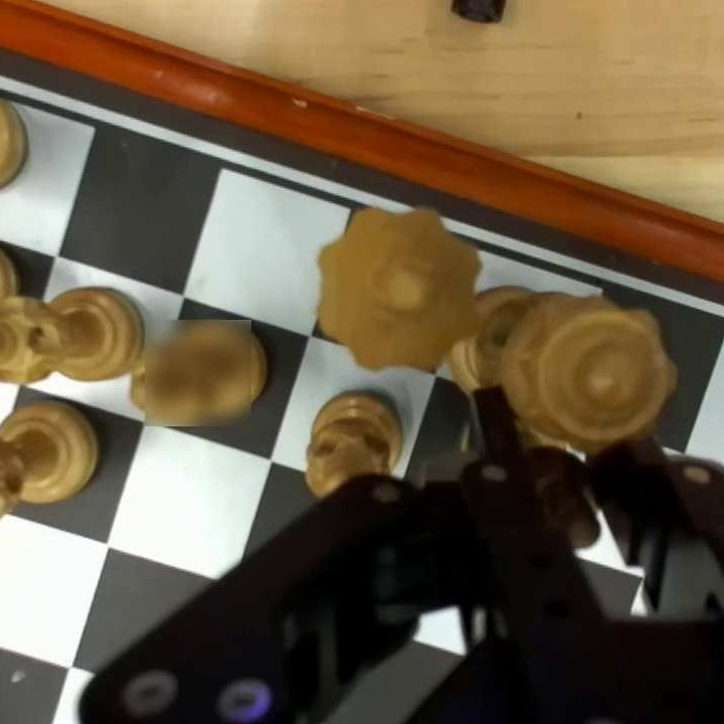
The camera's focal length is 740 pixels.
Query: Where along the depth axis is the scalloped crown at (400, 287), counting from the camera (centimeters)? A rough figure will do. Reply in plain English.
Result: The estimated depth of the scalloped crown at (400, 287) from the camera is 10 cm.
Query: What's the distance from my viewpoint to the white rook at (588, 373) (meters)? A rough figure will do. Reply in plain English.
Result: In this image, the depth of the white rook at (588, 373) is roughly 0.13 m.
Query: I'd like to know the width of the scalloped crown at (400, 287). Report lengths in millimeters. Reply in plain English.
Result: To fit around the scalloped crown at (400, 287), the fingers should spread 24 mm.
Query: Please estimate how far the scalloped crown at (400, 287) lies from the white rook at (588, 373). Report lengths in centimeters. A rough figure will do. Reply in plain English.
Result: Between the scalloped crown at (400, 287) and the white rook at (588, 373), the distance is 5 cm.
